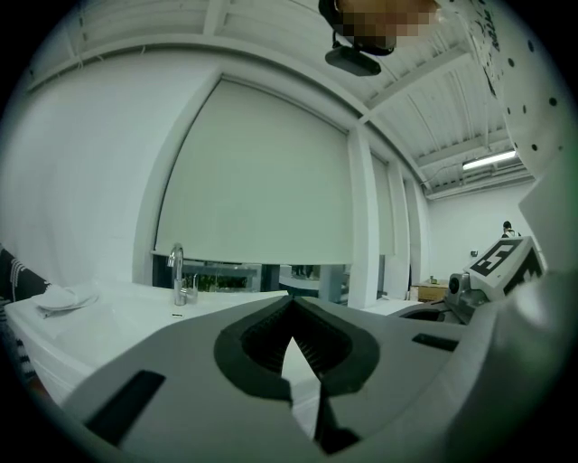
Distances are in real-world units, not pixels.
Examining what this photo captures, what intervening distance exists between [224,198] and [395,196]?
2.425 metres

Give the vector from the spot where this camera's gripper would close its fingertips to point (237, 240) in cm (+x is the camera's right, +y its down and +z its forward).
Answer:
(-32.8, 1.4, 70.4)

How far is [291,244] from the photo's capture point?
38.78 inches

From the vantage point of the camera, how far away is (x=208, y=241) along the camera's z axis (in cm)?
73.2

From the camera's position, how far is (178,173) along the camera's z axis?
663 mm

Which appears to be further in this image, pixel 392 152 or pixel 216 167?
pixel 392 152

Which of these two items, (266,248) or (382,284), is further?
(382,284)

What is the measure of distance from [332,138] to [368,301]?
5.765 feet

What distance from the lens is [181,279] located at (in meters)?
0.459

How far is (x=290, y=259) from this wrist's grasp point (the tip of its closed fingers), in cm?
87.6

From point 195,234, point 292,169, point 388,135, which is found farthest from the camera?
point 388,135

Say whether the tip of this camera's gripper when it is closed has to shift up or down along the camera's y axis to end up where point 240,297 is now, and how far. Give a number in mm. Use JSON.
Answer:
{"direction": "down", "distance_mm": 280}

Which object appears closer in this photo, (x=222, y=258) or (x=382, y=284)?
(x=222, y=258)

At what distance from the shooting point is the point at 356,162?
1380mm

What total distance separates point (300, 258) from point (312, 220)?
0.320 m

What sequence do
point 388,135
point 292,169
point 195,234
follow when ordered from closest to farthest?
point 195,234
point 292,169
point 388,135

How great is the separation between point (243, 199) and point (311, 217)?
0.540 m

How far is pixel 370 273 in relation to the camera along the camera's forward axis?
1.148 metres

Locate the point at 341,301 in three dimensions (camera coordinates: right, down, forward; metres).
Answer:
(0.627, 0.868, 1.460)

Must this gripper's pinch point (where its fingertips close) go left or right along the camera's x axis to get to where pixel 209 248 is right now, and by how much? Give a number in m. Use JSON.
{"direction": "left", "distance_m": 0.477}

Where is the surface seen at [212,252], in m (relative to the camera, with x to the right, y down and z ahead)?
(-0.455, 0.140, 0.738)

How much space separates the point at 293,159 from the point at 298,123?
1.525 ft

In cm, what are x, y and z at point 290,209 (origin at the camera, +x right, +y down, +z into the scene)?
(0.6, -14.8, 100.5)

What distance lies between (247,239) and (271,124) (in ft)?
3.218

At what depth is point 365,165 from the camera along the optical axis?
52.47 inches

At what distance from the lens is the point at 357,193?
134.9cm

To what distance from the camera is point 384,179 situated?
1886 mm
